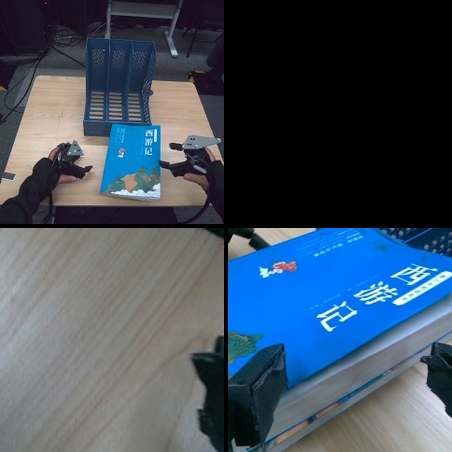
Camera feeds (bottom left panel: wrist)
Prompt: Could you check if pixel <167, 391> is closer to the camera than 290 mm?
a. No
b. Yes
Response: b

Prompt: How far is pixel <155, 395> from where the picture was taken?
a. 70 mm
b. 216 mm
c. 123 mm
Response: c

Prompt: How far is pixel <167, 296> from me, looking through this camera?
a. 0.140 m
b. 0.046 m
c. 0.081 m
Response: a

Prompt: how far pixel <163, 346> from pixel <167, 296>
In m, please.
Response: 0.019 m.

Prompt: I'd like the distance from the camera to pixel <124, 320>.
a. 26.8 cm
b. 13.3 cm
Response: b

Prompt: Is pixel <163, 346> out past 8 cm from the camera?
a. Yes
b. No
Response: a

